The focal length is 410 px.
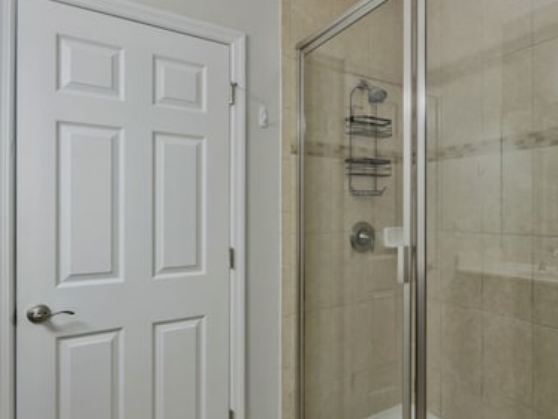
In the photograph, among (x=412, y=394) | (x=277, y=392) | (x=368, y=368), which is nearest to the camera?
(x=412, y=394)

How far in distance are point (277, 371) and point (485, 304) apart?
1.05 metres

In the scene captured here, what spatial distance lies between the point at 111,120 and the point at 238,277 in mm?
837

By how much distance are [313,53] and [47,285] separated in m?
1.54

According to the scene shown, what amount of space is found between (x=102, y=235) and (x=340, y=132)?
1.08 m

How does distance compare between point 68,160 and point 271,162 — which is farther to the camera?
point 271,162

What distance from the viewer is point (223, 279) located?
1.91 meters

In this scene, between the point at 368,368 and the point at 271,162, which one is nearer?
the point at 368,368

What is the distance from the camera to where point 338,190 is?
1.88 metres

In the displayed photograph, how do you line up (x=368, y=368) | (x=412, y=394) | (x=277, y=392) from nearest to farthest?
(x=412, y=394)
(x=368, y=368)
(x=277, y=392)

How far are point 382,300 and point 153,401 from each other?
1.05m

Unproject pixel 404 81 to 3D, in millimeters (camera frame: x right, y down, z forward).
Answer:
(480, -480, 1498)

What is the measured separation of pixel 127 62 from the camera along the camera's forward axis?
1729 mm

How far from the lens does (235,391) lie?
1901 mm

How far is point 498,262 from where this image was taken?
1.56m

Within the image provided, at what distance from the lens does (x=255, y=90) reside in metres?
2.00

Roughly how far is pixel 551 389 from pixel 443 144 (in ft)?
3.51

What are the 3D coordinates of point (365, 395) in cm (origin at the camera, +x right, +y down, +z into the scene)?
(39, 82, 173)

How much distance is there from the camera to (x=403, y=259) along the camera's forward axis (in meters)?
1.46

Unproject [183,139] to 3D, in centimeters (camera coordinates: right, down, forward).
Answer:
(-39, -29, 183)

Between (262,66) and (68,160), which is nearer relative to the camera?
(68,160)

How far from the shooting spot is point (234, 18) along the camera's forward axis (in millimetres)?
1958

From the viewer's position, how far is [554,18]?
4.39ft
